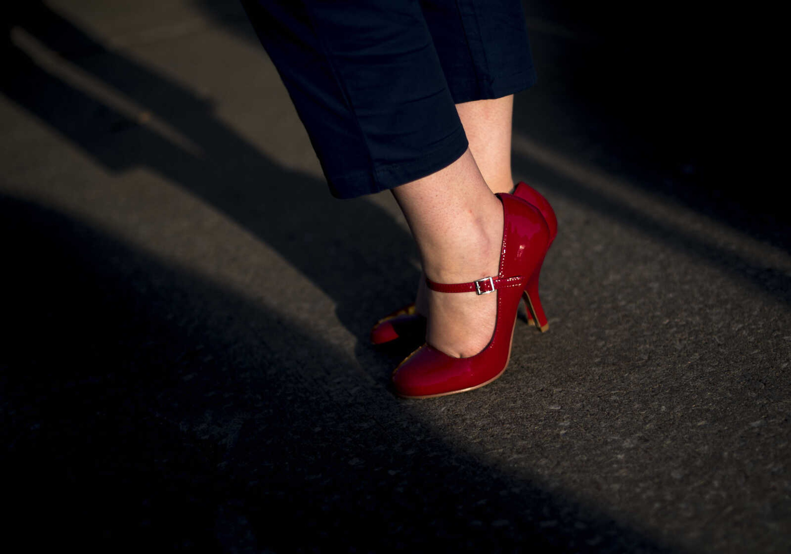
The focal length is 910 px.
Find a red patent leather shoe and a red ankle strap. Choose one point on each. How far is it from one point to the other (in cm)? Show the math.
Red patent leather shoe: pixel (508, 292), depth: about 83.9 cm
Red ankle strap: pixel (478, 285), depth: about 81.9 cm
Offset in the image plane: about 3.0 cm
Depth offset = 83.9 - 81.9 = 2.0 cm
Distance = sqrt(offset in the image plane^2 + depth offset^2) = sqrt(3.0^2 + 2.0^2) = 3.6 cm
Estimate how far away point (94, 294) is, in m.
1.105
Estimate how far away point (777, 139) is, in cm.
116.7
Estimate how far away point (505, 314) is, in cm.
84.6
